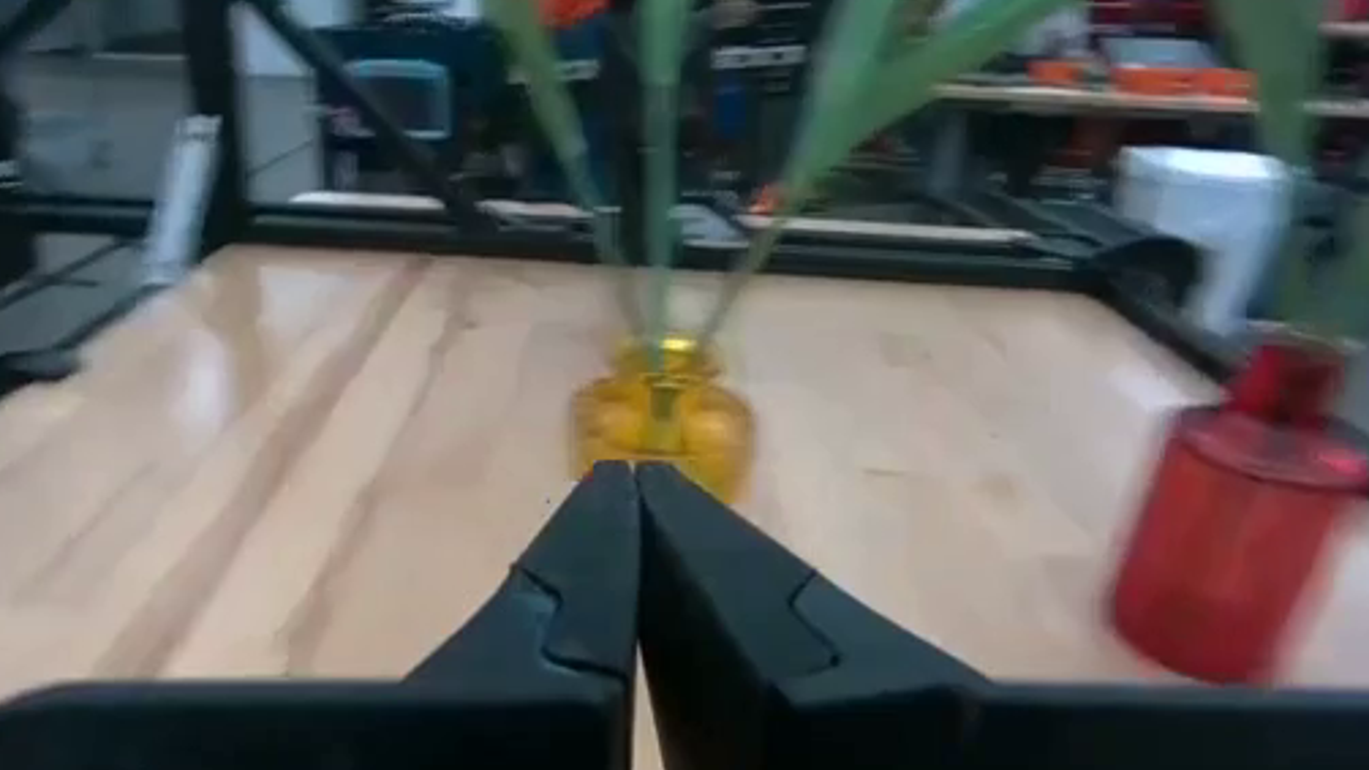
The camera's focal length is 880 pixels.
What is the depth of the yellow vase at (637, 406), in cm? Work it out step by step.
True size ≈ 7.0 cm
Edge pixels: (574, 395), (753, 428)
Size in the image = √((753 - 574)² + (428 - 395)²) = 182 px
Depth = focal length × true size / size in the image = 880 × 7.0 / 182 = 33.8 cm
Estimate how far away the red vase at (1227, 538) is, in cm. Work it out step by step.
True size ≈ 12.6 cm
Edge pixels: (1162, 661), (1330, 347)
Size in the image = √((1330 - 1162)² + (661 - 347)²) = 356 px
Depth = focal length × true size / size in the image = 880 × 12.6 / 356 = 31.1 cm
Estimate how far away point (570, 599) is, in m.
0.07
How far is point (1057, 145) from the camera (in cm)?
315.6
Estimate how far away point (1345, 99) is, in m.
2.80
